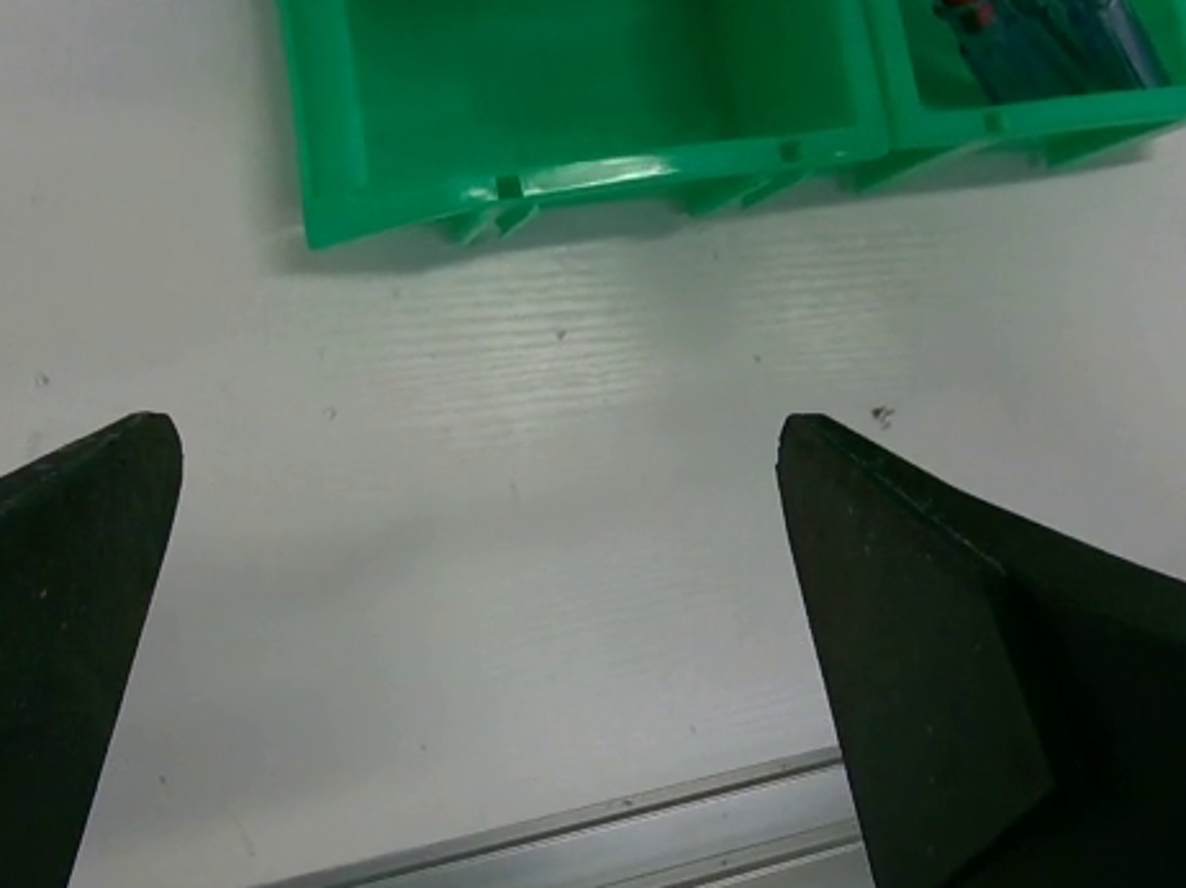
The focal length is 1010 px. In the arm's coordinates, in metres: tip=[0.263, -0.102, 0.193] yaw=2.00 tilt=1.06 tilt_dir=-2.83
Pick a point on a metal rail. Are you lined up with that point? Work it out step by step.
Metal rail: at (663, 850)
Spot straight below the gripper: (380, 467)
Error right in the picture: about 0.099 m
Error up in the picture: about -0.131 m
Picture right, in the arm's axes = (cos(yaw), sin(yaw)) = (cos(2.00), sin(2.00)) = (-0.416, 0.909)
Picture up, in the arm's axes = (-sin(yaw), cos(yaw)) = (-0.909, -0.416)
Move = error right * picture right + error up * picture up = 0.099 * (-0.416, 0.909) + (-0.131) * (-0.909, -0.416) = (0.078, 0.144) m
Target = tip + move = (0.263, -0.102) + (0.078, 0.144) = (0.341, 0.042) m
Distance to move = sqrt(0.078^2 + 0.144^2) = 0.164 m
Lined up (within 0.02 m)? 0.164 >= 0.02, so no
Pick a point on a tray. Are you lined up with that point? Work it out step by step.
Tray: at (560, 186)
Spot straight below the gripper: (380, 467)
Error right in the picture: about 0.044 m
Error up in the picture: about 0.077 m
Picture right, in the arm's axes = (cos(yaw), sin(yaw)) = (cos(2.00), sin(2.00)) = (-0.416, 0.909)
Picture up, in the arm's axes = (-sin(yaw), cos(yaw)) = (-0.909, -0.416)
Move = error right * picture right + error up * picture up = 0.044 * (-0.416, 0.909) + 0.077 * (-0.909, -0.416) = (-0.088, 0.008) m
Target = tip + move = (0.263, -0.102) + (-0.088, 0.008) = (0.175, -0.094) m
Distance to move = sqrt((-0.088)^2 + 0.008^2) = 0.088 m
Lined up (within 0.02 m)? 0.088 >= 0.02, so no
